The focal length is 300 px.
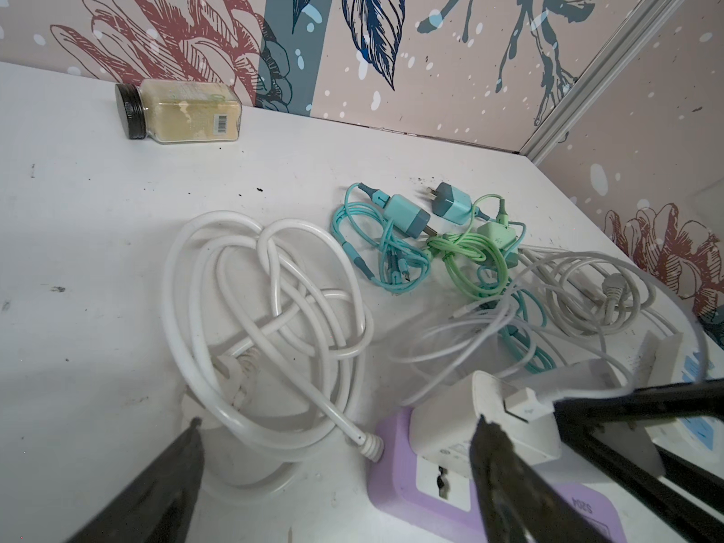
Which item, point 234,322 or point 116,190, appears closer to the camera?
point 234,322

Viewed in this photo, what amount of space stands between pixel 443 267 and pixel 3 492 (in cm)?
35.0

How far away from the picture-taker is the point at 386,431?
0.19m

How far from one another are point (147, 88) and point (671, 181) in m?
0.81

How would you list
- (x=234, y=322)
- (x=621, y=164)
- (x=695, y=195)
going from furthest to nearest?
(x=621, y=164) > (x=695, y=195) > (x=234, y=322)

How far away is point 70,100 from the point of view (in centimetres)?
26.6

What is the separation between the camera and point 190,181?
0.886ft

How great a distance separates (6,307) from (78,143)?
15.7 cm

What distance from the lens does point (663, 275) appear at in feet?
2.01

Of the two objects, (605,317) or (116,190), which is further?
(605,317)

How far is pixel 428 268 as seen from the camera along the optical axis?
297 mm

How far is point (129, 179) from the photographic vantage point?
242mm

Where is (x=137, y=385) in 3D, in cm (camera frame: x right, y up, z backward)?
(-12.9, -6.1, -16.4)

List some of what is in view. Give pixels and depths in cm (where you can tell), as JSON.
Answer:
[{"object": "spice jar", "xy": [183, 110], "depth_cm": 26.9}, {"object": "coiled thick white cord", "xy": [273, 245]}, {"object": "white charger", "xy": [443, 419], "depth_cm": 16.1}, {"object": "knotted green cable", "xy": [456, 245]}, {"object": "teal chargers", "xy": [407, 214], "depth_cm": 32.7}]

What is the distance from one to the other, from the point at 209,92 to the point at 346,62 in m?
0.24

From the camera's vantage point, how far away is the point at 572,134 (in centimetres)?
71.1

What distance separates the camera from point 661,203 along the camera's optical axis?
60.4 cm

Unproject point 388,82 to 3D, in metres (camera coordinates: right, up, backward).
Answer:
(0.042, 0.292, -0.503)
